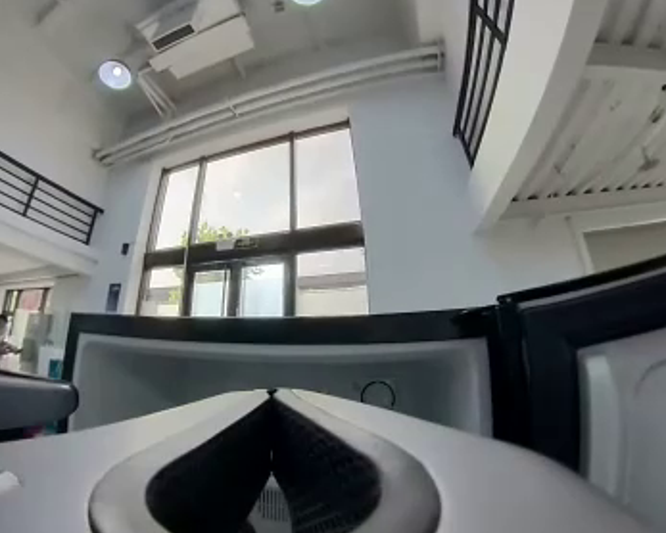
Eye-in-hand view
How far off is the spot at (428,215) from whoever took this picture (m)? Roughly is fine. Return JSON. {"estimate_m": 3.2}
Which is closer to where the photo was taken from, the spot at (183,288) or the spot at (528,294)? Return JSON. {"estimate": "spot at (528,294)"}
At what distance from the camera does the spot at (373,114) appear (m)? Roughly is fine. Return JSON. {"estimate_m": 3.7}
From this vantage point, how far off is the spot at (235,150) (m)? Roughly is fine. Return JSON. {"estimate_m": 4.4}
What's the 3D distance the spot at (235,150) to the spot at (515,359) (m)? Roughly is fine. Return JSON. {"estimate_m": 4.9}
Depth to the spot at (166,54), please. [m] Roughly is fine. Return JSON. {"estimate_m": 3.0}
